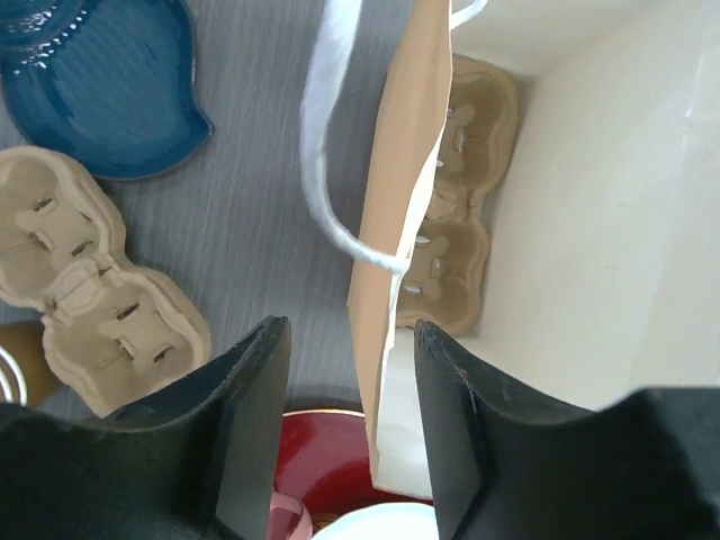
Looking at the spot at (144, 47) and the spot at (595, 180), the camera sits closer to the spot at (595, 180).
The camera is separated from the spot at (628, 260) by 20.8 centimetres.
The spot at (345, 478) is at a depth of 41.4 centimetres.
From where the picture was taken, the spot at (241, 28) is about 36.4 centimetres away.
Along the camera's viewing axis, the spot at (179, 254) is 38.5 centimetres out.
